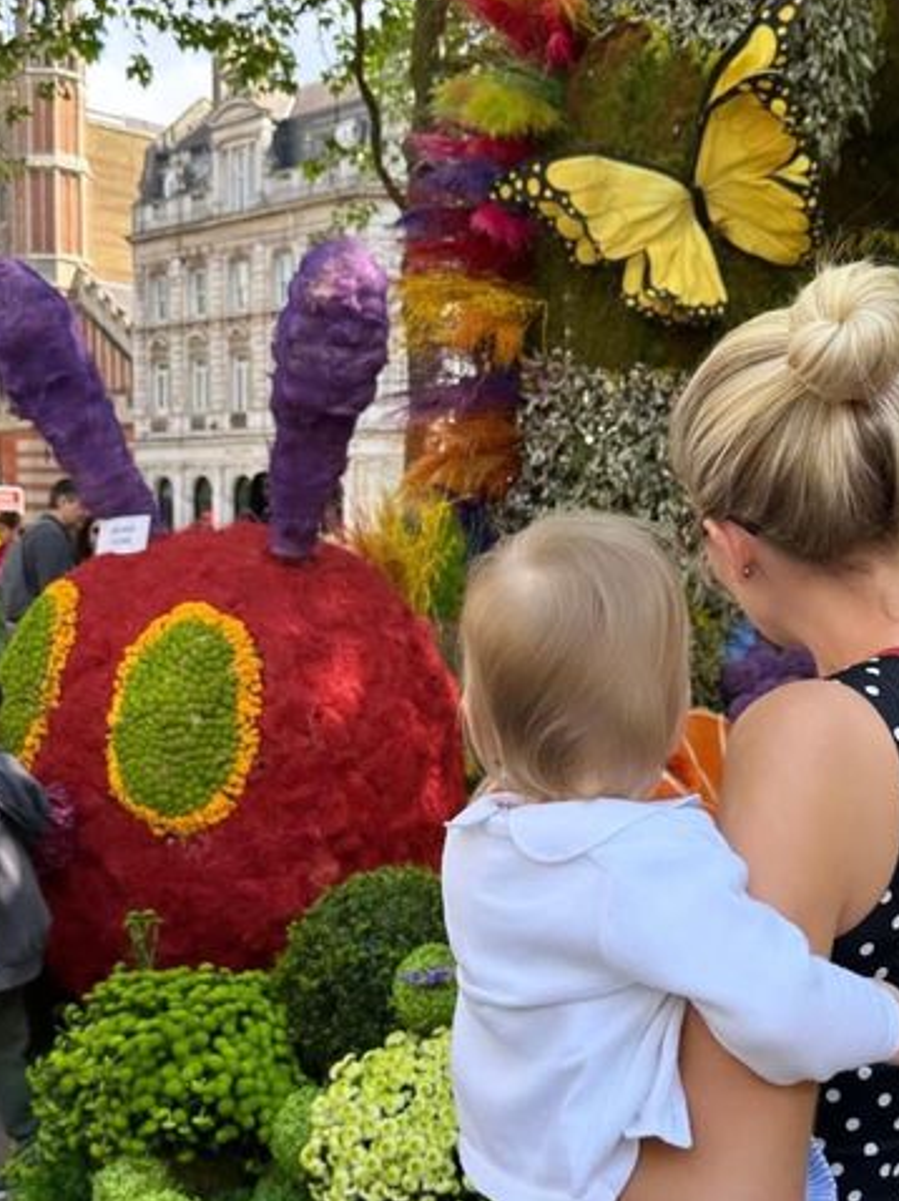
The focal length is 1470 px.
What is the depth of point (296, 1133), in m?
3.11
